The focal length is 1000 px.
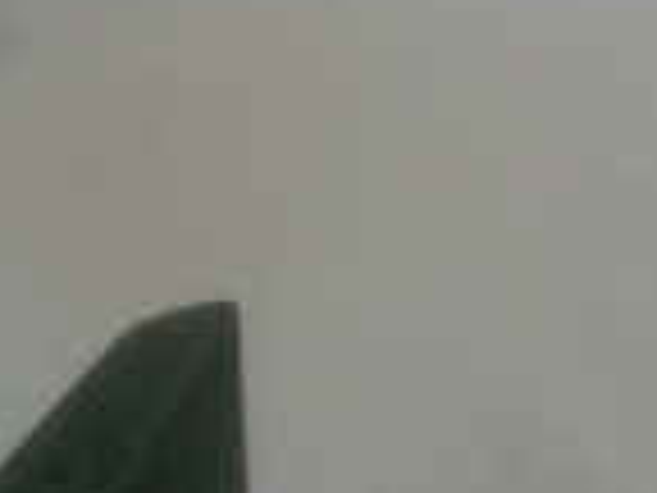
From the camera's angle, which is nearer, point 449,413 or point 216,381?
point 216,381

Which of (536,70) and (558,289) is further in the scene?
(536,70)

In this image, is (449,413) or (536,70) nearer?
(449,413)

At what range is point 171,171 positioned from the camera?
0.853 ft

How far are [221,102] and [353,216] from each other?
6.1 cm

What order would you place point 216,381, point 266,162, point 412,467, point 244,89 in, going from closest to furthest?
1. point 216,381
2. point 412,467
3. point 266,162
4. point 244,89

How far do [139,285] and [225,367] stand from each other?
0.143 m

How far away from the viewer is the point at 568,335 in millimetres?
197

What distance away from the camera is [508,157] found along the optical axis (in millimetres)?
235

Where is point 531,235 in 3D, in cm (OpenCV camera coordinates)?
(4.5, -0.2, 21.7)

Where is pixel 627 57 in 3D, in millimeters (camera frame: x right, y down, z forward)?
(77, -49, 250)

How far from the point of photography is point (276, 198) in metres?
0.244

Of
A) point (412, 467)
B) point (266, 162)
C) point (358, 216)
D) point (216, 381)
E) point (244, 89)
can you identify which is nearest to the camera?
point (216, 381)

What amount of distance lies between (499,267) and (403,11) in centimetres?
10.1

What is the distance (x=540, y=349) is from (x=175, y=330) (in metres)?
0.115

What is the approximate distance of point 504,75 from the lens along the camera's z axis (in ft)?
0.837

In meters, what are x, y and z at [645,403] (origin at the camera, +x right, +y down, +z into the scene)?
(0.061, 0.030, 0.183)

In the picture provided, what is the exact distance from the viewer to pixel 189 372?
0.088m

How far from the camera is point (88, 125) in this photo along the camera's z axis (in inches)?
11.05

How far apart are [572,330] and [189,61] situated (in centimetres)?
14.5

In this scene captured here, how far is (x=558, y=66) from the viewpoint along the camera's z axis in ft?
0.830

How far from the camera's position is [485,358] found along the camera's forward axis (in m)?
0.198
